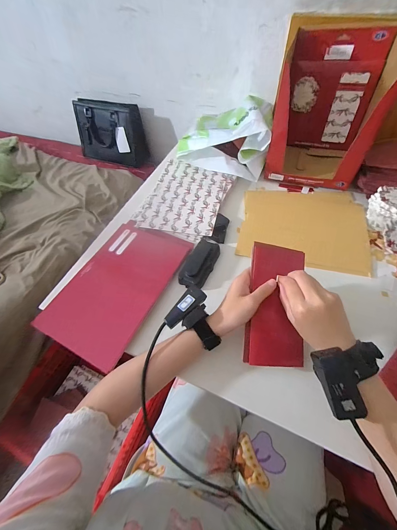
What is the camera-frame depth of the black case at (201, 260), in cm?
45.9
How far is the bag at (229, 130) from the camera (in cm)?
61.1
